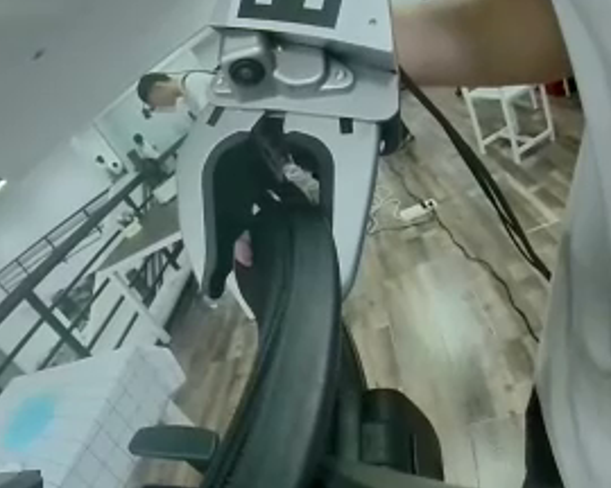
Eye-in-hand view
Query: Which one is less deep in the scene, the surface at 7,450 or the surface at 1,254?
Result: The surface at 7,450
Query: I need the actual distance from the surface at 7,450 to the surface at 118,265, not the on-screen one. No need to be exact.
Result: 141 cm
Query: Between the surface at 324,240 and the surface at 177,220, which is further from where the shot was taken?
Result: The surface at 177,220
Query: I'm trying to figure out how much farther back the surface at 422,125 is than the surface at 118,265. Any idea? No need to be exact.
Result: 172 cm
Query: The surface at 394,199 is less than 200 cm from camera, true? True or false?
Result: False
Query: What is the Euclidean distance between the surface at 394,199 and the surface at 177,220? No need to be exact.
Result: 155 cm
